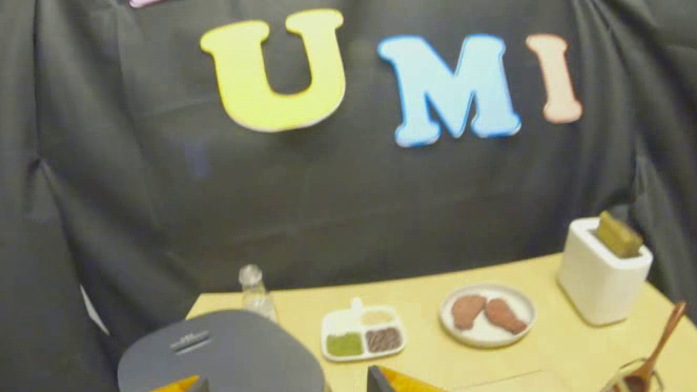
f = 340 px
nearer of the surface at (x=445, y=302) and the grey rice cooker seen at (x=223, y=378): The grey rice cooker seen at (x=223, y=378).
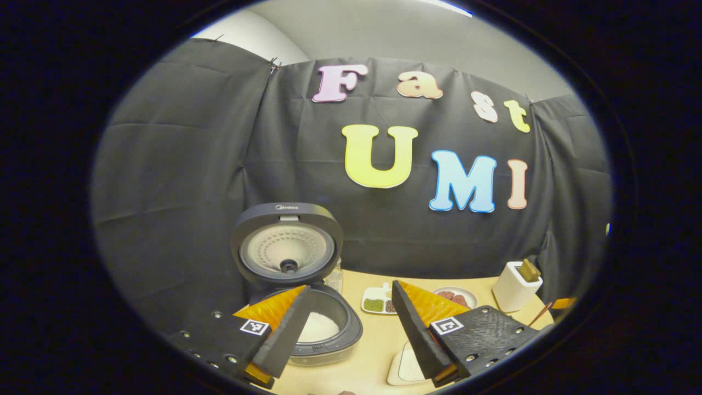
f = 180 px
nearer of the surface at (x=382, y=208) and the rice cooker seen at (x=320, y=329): The rice cooker seen at (x=320, y=329).
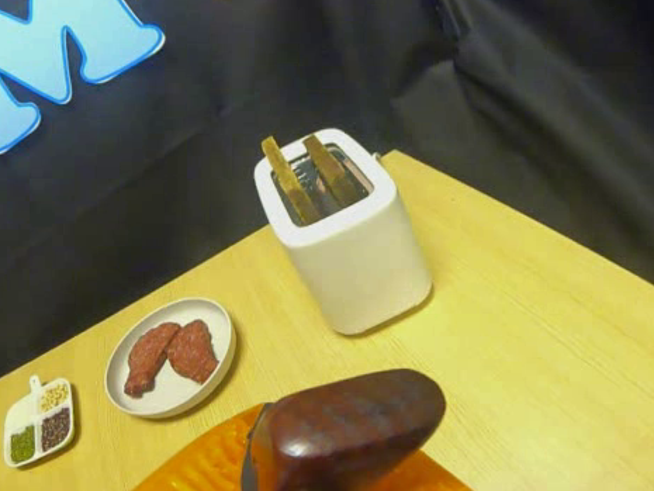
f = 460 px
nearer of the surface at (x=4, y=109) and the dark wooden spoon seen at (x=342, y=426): The dark wooden spoon seen at (x=342, y=426).
